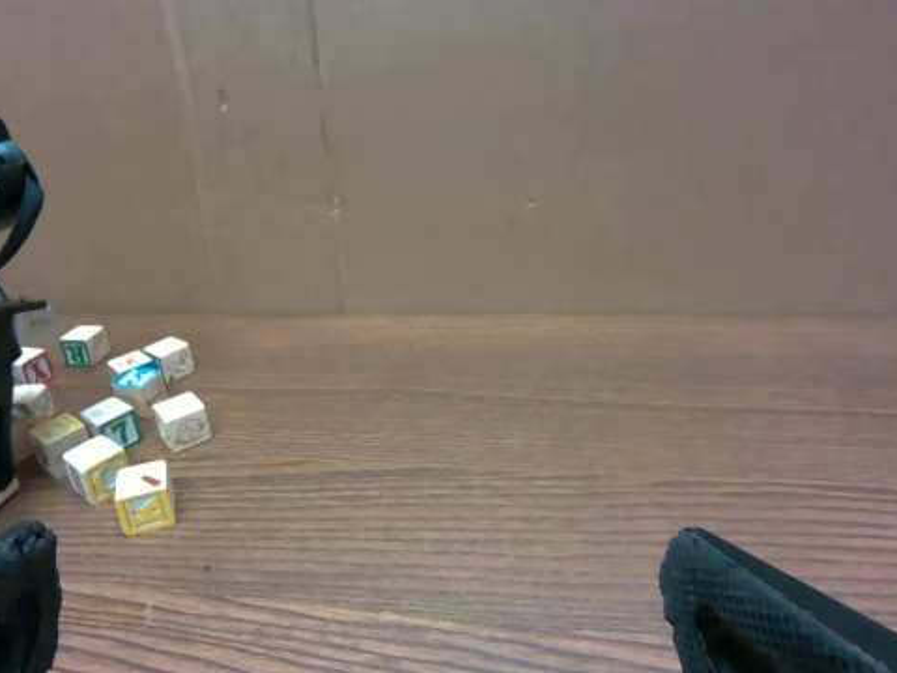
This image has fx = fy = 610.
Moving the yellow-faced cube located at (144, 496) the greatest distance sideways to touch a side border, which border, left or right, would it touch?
right
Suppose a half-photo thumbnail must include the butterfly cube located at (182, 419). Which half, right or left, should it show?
left
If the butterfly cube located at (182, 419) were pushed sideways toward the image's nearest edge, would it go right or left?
left
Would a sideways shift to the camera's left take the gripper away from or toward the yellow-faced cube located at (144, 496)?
toward
